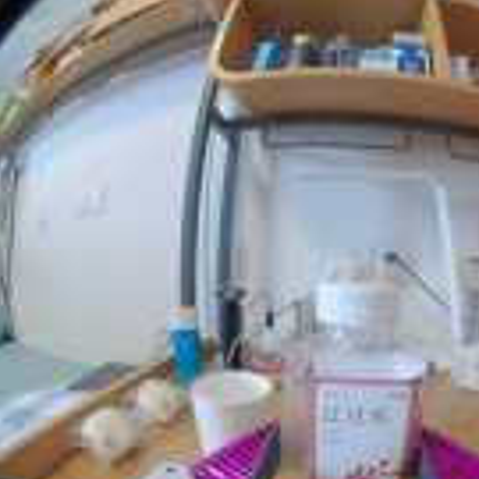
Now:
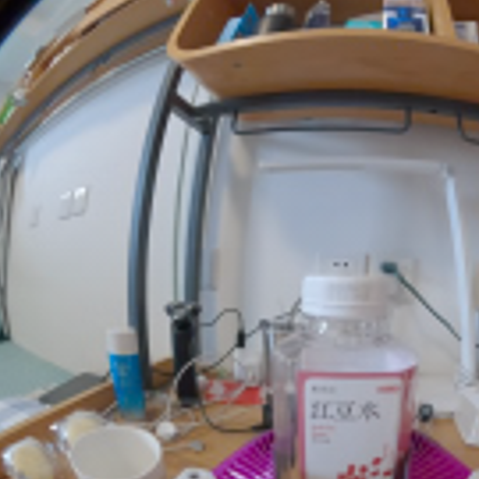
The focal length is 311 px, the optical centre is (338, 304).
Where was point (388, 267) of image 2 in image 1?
[391, 256]
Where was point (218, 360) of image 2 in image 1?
[248, 338]
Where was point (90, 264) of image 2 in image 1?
[112, 259]
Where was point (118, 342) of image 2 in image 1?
[182, 319]
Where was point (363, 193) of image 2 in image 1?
[369, 197]
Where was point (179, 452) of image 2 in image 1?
hidden
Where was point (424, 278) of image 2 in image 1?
[419, 264]
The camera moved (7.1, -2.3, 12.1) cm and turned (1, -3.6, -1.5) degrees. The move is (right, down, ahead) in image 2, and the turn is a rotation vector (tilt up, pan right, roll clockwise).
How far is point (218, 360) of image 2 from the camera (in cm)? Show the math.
Match in image 1: (248, 338)
Lens distortion: too large to triangulate
Depth by eye ~ 56.0 cm
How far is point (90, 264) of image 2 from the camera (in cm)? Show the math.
Match in image 1: (112, 259)
Lens distortion: too large to triangulate
Depth by eye ~ 63.2 cm
